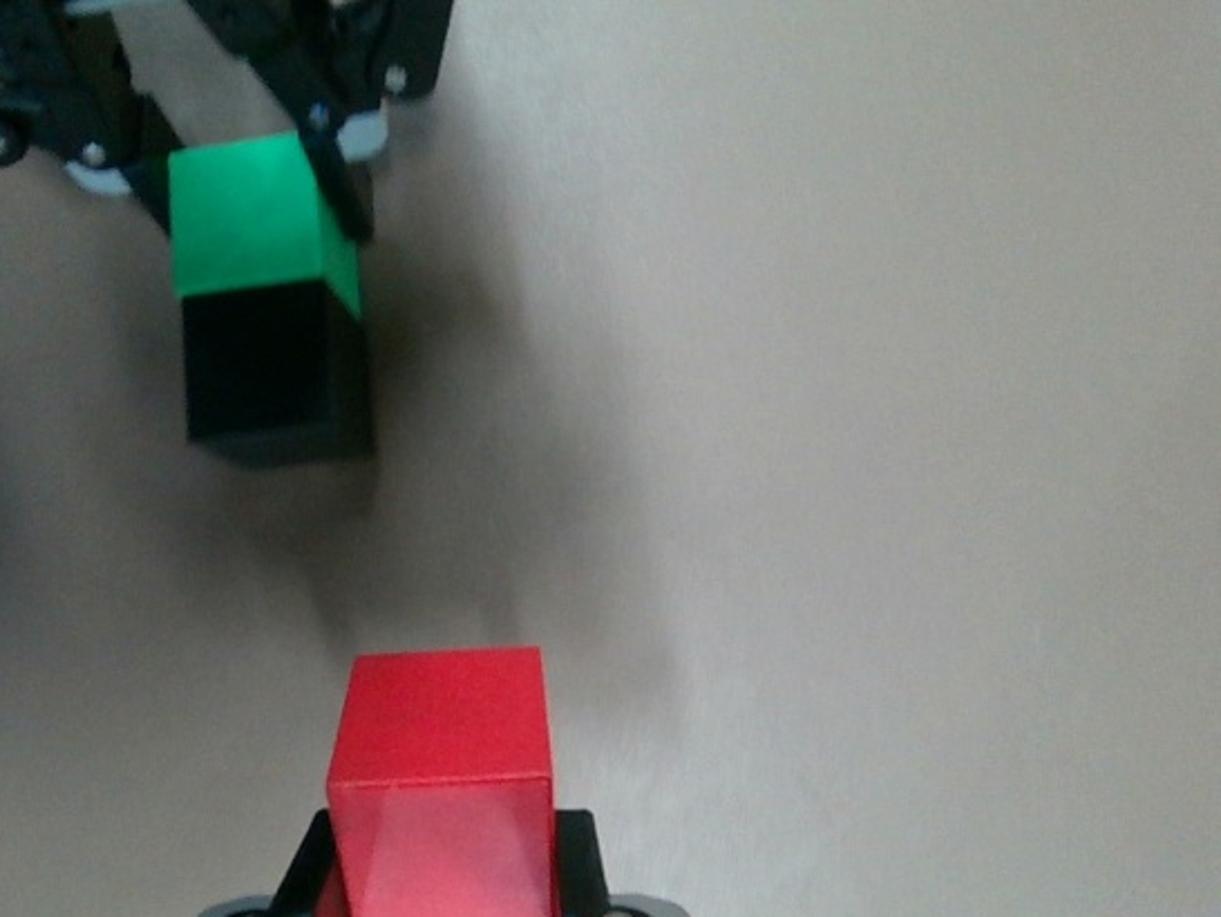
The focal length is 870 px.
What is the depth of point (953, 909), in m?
0.223
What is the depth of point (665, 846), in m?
0.226
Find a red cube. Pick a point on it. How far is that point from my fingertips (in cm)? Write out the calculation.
Where the fingertips would meet: pixel (453, 855), depth ≈ 16.4 cm
Red cube: pixel (441, 783), depth ≈ 12.7 cm
Ahead = object depth - fingertip depth = 12.7 - 16.4 = -3.7 cm
Right of the fingertips ≈ 0.1 cm
Down from the fingertips ≈ -2.4 cm
Distance = sqrt(ahead^2 + right^2 + down^2) = sqrt((-3.7)^2 + 0.1^2 + (-2.4)^2) = 4.4 cm
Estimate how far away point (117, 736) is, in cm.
23.2
